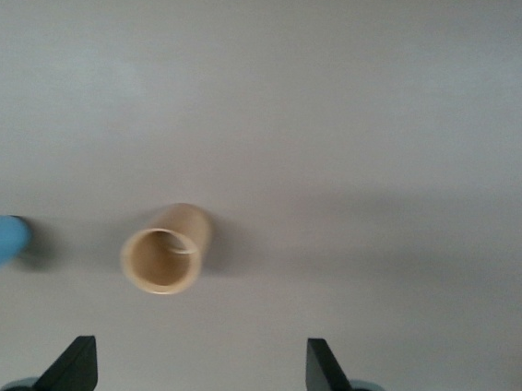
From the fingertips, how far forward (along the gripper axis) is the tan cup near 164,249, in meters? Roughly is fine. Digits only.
0.34

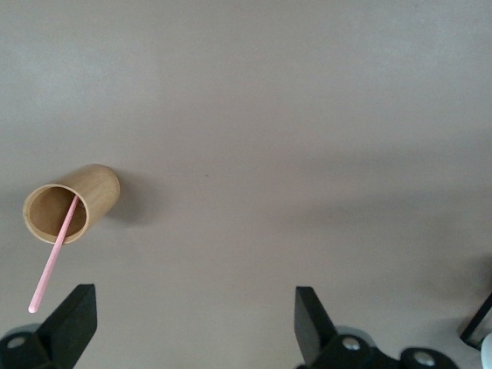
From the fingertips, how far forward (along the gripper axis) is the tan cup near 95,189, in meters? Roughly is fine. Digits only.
0.29

